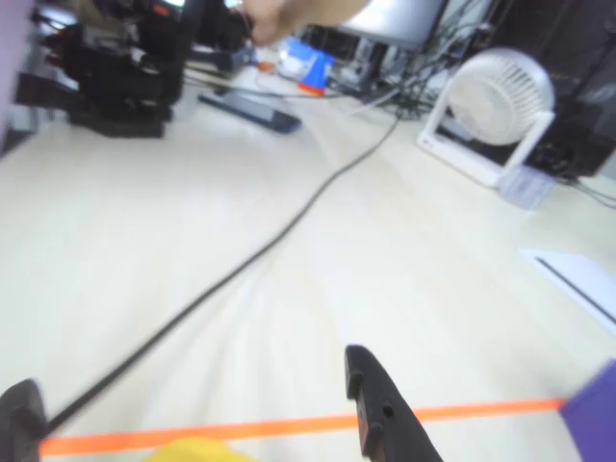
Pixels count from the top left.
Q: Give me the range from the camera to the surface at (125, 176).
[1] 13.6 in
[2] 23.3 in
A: 1
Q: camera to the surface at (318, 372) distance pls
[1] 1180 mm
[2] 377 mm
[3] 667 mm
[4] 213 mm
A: 4
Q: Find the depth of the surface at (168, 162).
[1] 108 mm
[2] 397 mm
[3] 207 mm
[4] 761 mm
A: 2
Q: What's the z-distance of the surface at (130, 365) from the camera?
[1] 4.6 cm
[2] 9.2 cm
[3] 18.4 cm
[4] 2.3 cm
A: 3
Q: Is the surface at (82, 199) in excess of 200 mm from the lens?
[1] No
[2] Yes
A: 2
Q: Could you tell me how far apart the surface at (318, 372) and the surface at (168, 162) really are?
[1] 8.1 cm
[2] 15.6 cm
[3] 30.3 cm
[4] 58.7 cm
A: 3
